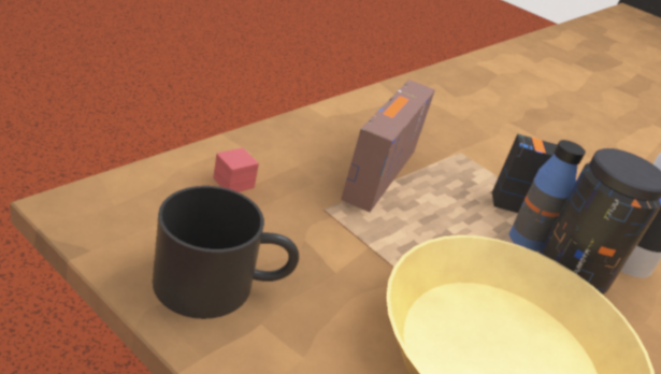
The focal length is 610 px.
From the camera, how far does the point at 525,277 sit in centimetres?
63.8

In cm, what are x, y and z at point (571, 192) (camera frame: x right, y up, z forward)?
(25.7, -0.6, 65.2)

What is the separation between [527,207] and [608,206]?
10.7 cm

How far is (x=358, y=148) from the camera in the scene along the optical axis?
0.68 metres

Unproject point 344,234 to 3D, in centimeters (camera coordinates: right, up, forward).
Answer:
(1.5, -5.2, 67.0)

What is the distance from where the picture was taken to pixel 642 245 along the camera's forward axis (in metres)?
0.70

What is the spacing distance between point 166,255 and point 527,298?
366 mm

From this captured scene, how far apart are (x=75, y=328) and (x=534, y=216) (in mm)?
1271

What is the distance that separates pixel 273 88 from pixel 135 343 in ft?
8.01

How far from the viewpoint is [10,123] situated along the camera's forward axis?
220.9cm

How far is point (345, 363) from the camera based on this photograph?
0.53 metres

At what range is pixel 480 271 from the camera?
25.21 inches

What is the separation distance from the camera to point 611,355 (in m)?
0.57

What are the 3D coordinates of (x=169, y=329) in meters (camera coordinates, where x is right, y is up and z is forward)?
(-0.133, -0.118, 0.518)

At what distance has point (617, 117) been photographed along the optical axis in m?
1.13

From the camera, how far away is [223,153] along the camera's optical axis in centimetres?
68.6

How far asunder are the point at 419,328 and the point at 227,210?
0.21 meters
